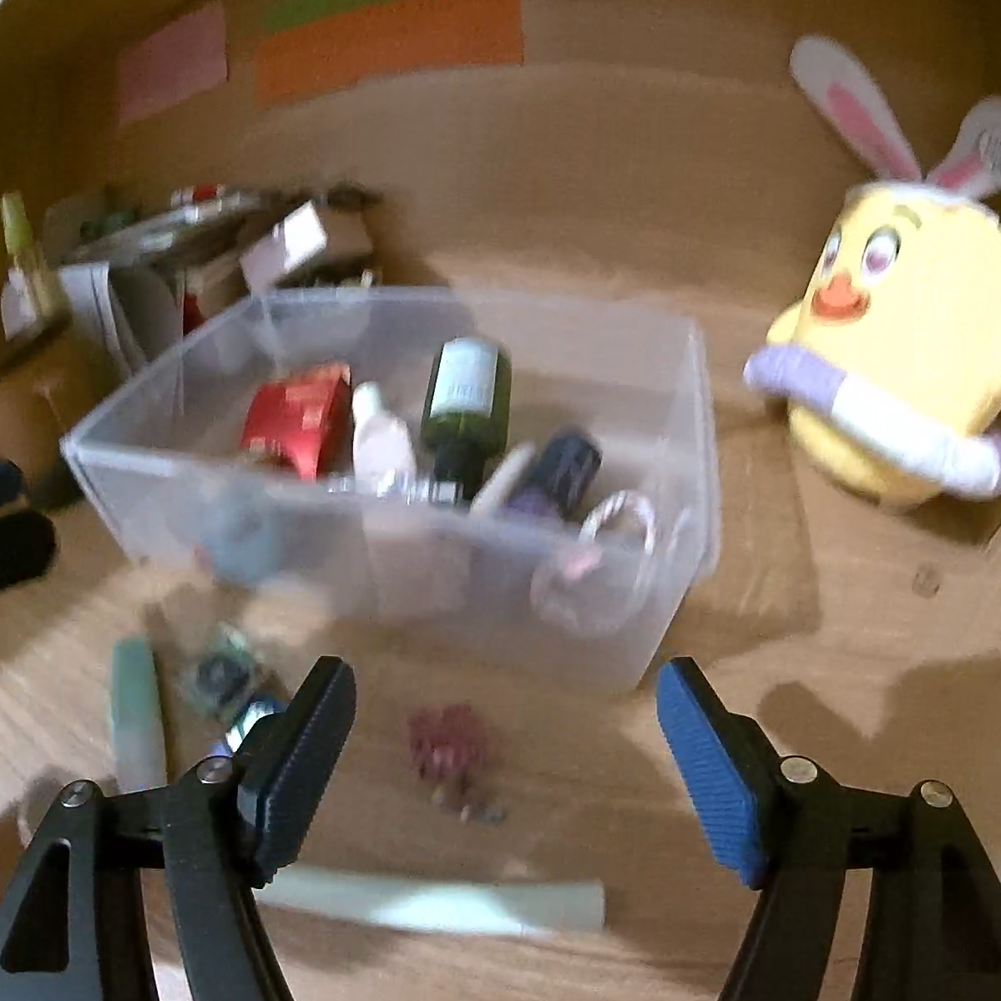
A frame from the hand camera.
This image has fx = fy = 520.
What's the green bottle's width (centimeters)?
roughly 3.8 centimeters
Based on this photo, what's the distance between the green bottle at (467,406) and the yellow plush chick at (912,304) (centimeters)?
roughly 21.1 centimeters
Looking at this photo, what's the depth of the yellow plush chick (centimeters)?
roughly 15.5 centimeters
